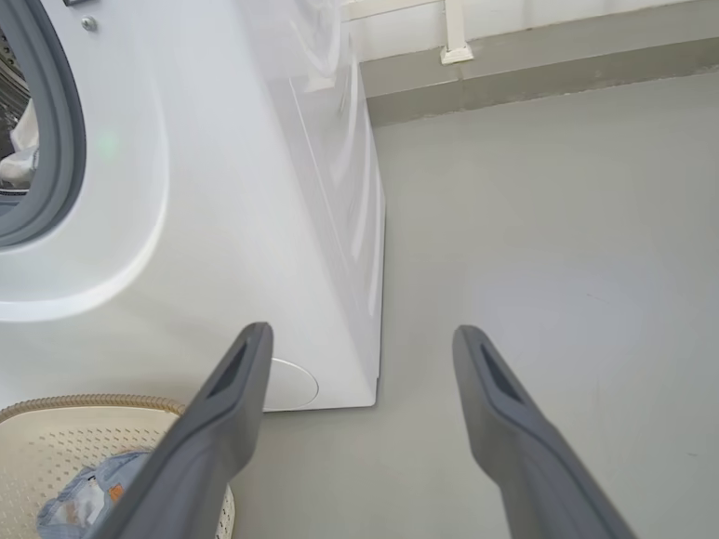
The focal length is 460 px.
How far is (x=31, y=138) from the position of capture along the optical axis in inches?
17.11

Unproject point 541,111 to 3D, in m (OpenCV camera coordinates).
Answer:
(0.362, -0.316, 0.903)

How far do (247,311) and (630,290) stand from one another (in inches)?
17.97

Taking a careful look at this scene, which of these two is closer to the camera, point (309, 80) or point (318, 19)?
point (309, 80)

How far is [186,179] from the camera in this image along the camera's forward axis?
1.005ft

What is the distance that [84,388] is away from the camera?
516 mm

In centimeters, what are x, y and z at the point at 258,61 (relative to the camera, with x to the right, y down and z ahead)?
(-5.8, -11.8, 25.3)

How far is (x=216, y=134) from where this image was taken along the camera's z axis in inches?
11.11

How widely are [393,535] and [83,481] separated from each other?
0.360m

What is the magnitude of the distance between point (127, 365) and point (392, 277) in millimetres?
359

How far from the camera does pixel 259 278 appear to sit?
0.371 m

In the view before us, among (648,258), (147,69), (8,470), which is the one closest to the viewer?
(147,69)

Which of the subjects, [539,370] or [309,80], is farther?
[539,370]

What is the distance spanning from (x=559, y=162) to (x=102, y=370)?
73.9 centimetres

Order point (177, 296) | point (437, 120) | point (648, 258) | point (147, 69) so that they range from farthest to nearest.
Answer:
point (437, 120)
point (648, 258)
point (177, 296)
point (147, 69)

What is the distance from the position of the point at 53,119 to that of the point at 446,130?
0.765m

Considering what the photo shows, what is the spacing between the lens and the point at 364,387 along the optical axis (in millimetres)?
480

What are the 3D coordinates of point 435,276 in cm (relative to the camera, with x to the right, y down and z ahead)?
(10.8, 1.0, 64.8)

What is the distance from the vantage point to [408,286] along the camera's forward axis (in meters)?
0.646

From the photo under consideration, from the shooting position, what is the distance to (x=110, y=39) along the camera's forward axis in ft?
0.856

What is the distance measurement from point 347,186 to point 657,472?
0.391 metres

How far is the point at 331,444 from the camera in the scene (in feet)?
1.659

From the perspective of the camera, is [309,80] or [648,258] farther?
[648,258]
